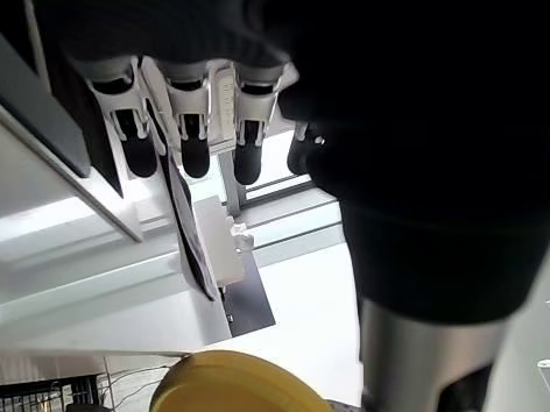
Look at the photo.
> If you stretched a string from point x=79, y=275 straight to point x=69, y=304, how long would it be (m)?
0.016 m.
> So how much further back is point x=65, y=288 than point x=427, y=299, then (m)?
0.067 m.
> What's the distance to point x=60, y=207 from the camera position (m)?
0.139 m.
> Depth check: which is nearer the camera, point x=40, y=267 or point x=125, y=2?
Point x=125, y=2.
